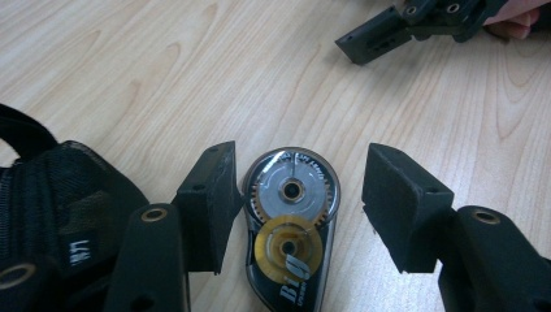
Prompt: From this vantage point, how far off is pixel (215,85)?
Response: The distance between the lens and pixel (215,85) is 18.9 centimeters.

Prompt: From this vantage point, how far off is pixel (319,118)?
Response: The distance between the lens and pixel (319,118) is 17.5 centimeters.

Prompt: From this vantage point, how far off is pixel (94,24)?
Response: The distance between the lens and pixel (94,24) is 22.0 centimeters.

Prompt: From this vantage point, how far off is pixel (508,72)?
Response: The distance between the lens and pixel (508,72) is 18.9 centimeters.

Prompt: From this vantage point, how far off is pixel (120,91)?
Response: The distance between the lens and pixel (120,91) is 18.9 centimeters.

